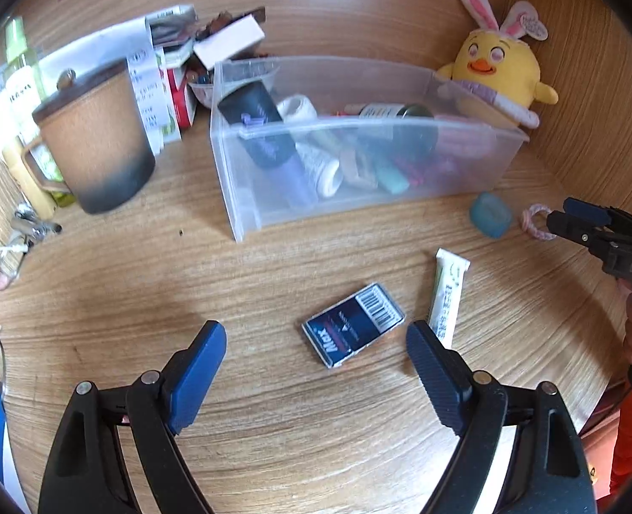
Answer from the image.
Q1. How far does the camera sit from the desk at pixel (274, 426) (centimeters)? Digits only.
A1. 10

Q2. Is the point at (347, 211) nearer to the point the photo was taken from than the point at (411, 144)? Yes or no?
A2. no

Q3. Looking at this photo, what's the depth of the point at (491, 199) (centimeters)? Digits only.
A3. 19

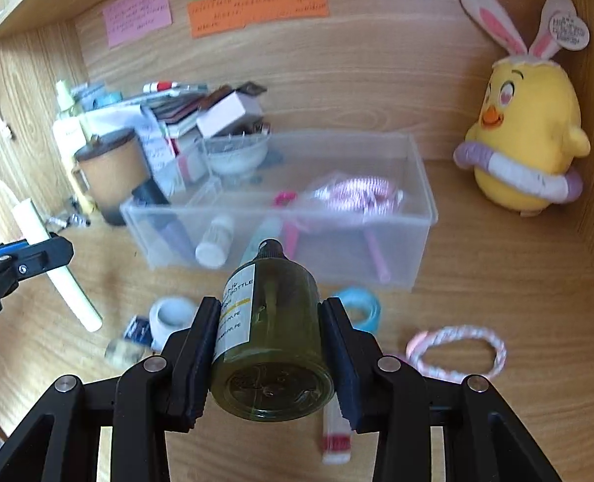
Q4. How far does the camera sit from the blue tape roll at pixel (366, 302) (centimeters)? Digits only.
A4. 21

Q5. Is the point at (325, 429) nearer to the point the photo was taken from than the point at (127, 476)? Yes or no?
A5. no

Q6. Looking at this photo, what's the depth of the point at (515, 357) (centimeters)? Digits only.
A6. 17

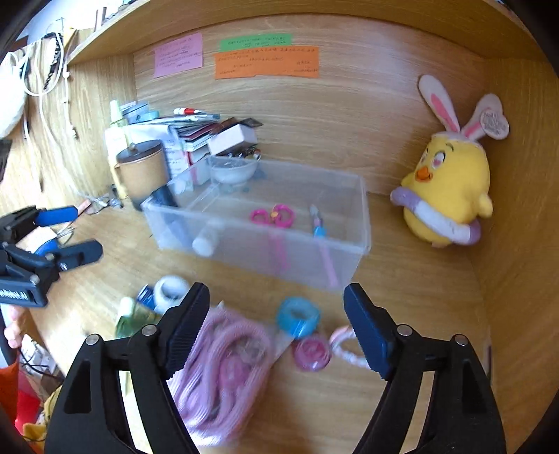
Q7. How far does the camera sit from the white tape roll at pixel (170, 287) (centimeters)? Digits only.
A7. 20

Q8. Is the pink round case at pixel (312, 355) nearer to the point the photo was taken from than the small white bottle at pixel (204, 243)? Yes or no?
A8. yes

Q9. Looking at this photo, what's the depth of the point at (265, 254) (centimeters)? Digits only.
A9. 22

